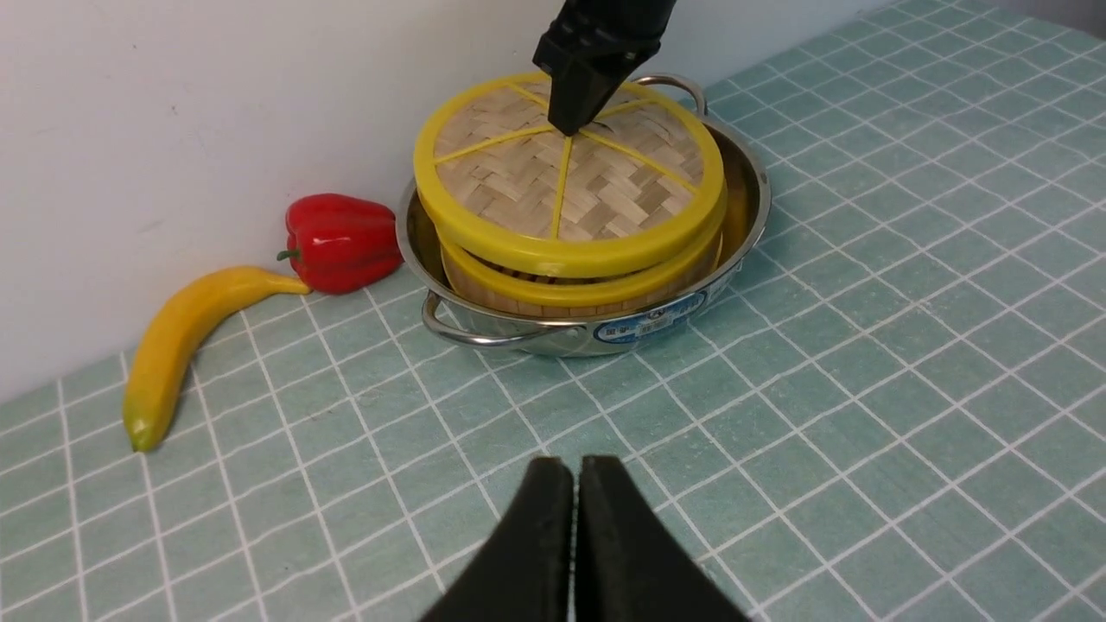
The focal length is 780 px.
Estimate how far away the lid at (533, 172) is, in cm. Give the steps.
True size ≈ 21.5 cm
Edges: (413, 157), (723, 196)
Size in the image = sqrt((723 - 413)^2 + (196 - 157)^2) = 312 px
Distance = focal length * true size / size in the image = 780 * 21.5 / 312 = 53.8 cm
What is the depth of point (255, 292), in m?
0.627
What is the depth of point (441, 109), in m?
0.570
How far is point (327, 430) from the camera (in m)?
0.534
